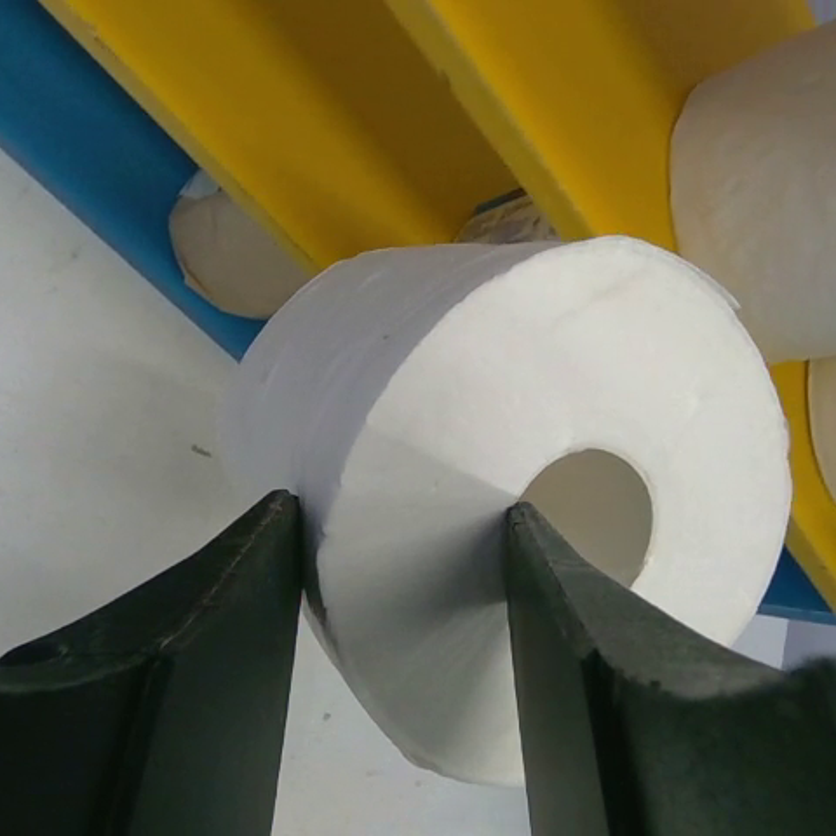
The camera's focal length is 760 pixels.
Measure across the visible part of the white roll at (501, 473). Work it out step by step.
Real size: about 10.0 cm
Opposite edges: (310, 601), (735, 318)
Size in the image = sqrt((735 - 310)^2 + (601 - 318)^2) = 511 px
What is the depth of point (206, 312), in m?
0.427
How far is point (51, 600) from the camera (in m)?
0.379
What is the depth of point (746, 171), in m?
0.234
